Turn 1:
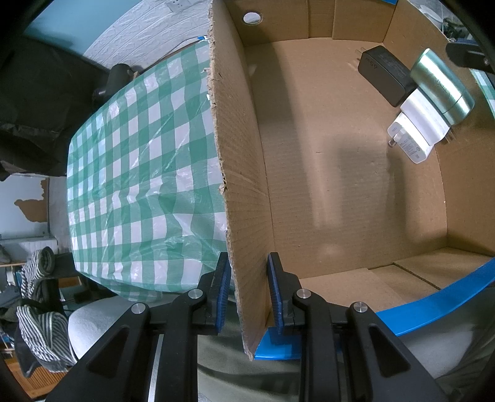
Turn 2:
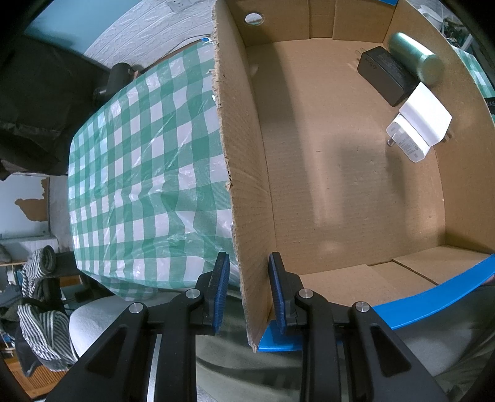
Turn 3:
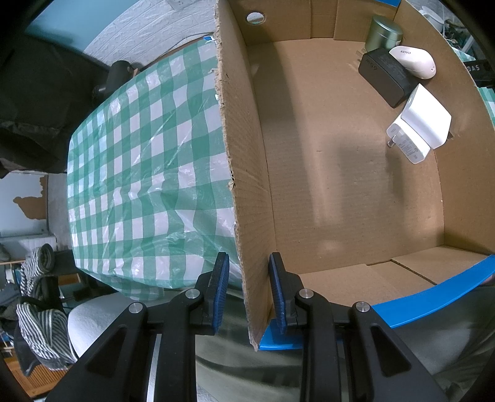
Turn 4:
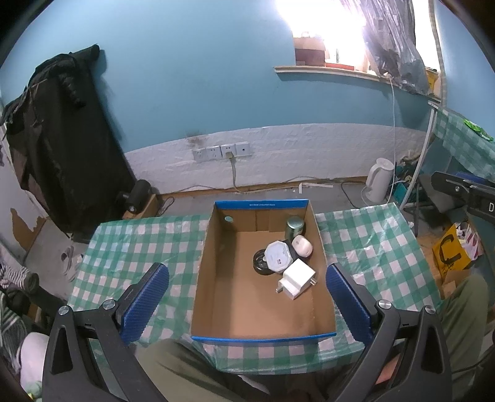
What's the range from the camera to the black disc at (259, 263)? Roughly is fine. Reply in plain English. Measured from the camera, the black disc at (259, 263) is 0.42 m away.
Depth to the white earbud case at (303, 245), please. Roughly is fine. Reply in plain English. From where the picture was taken, the white earbud case at (303, 245) is about 0.40 m away.
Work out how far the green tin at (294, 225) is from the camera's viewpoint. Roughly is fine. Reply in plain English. The green tin at (294, 225) lies at roughly 0.45 m from the camera.
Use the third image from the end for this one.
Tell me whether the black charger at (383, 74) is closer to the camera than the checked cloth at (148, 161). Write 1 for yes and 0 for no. 1
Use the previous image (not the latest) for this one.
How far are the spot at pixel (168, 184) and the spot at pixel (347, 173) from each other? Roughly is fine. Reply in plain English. The estimated distance from the spot at pixel (347, 173) to the spot at pixel (168, 184) is 0.24 m.
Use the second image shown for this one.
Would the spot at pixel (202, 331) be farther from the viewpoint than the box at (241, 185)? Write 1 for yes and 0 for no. 0
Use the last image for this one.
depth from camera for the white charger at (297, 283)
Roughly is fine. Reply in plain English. In camera coordinates, the white charger at (297, 283) has a depth of 0.35 m.
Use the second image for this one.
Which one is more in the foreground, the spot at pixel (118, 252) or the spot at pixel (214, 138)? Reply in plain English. Of the spot at pixel (118, 252) and the spot at pixel (214, 138), the camera is closer to the spot at pixel (214, 138).
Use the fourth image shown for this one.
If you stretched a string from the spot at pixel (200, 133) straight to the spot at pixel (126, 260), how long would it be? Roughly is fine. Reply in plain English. Measured point to point, the spot at pixel (200, 133) and the spot at pixel (126, 260) are 0.76 m apart.
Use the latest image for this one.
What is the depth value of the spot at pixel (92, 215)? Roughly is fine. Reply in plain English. The spot at pixel (92, 215) lies at roughly 0.82 m from the camera.
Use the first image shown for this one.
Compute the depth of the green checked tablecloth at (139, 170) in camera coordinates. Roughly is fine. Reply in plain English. The green checked tablecloth at (139, 170) appears at a camera distance of 0.29 m.
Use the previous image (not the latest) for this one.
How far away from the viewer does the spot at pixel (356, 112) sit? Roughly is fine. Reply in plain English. The distance from the camera to the spot at pixel (356, 112) is 0.17 m.
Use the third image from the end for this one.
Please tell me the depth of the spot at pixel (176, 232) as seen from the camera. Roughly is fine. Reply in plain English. The distance from the camera to the spot at pixel (176, 232) is 0.26 m.
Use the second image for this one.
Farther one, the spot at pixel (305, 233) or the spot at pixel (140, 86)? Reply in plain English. Depth comparison of the spot at pixel (305, 233) and the spot at pixel (140, 86): the farther is the spot at pixel (140, 86).
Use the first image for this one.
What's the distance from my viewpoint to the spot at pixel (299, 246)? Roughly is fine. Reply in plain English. The z-distance from the camera to the spot at pixel (299, 246) is 0.18 m.
